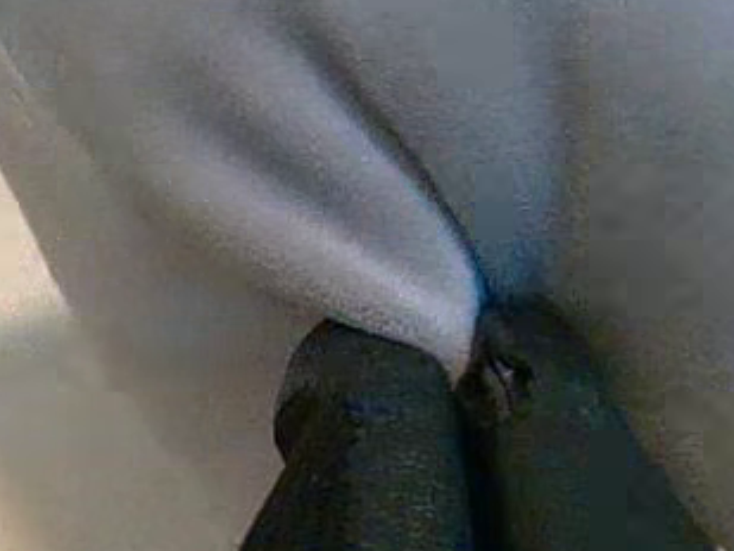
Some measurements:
The distance from the camera to pixel (618,167) is 8.7 cm.
In camera coordinates, pixel (331,250) has a depth of 9.3 cm.
The depth of pixel (364,309) is 9.0 cm.
Pixel (160,100) lies at a distance from pixel (728,397) of about 6.4 cm.
The distance between the lens and pixel (728,397) is 8.4 cm.
The z-distance from the camera to pixel (290,98) is 9.4 cm.
The camera sees pixel (402,191) at a depth of 9.2 cm.
Pixel (160,100) has a depth from the camera of 10.3 cm.
